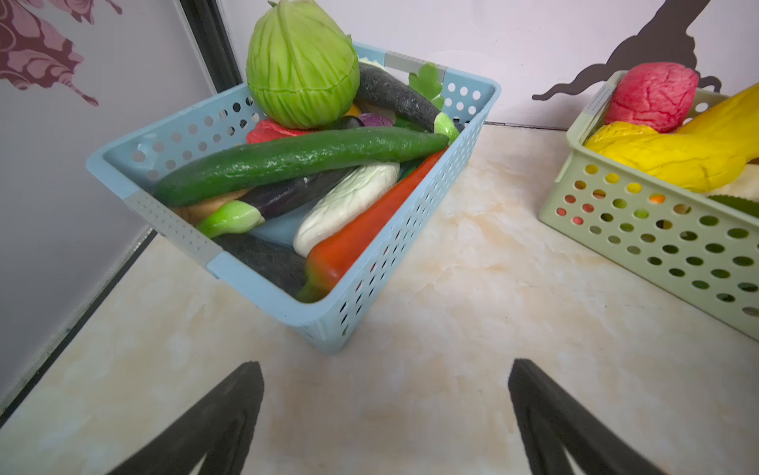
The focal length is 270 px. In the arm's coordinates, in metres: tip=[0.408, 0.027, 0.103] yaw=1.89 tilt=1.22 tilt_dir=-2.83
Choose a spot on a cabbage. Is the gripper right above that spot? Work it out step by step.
Cabbage: pixel (301, 66)
Going straight down, the gripper lands at: (379, 426)
Gap right in the image ≈ -0.064 m
Gap up in the image ≈ 0.203 m
Image right, in the arm's axes = (cos(yaw), sin(yaw)) = (cos(1.89), sin(1.89)) = (-0.314, 0.949)
Image up, in the arm's axes = (-sin(yaw), cos(yaw)) = (-0.949, -0.314)
Move = gap right × image right + gap up × image up = -0.064 × (-0.314, 0.949) + 0.203 × (-0.949, -0.314) = (-0.173, -0.124) m
Target = tip + move = (0.408, 0.027) + (-0.173, -0.124) = (0.235, -0.097) m
Distance to move = √((-0.173)² + (-0.124)²) = 0.213 m
Lined up (within 0.02 m)? 0.213 ≥ 0.02, so no
